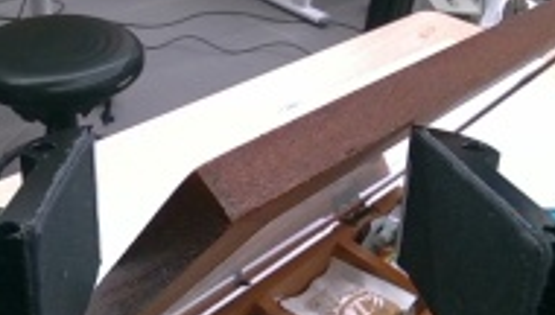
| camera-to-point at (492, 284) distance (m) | 0.09 |
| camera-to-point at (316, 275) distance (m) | 0.32 |
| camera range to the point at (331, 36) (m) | 2.34 |
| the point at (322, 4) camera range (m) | 2.59 |
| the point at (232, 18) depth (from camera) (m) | 2.38 |
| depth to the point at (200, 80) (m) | 1.96 |
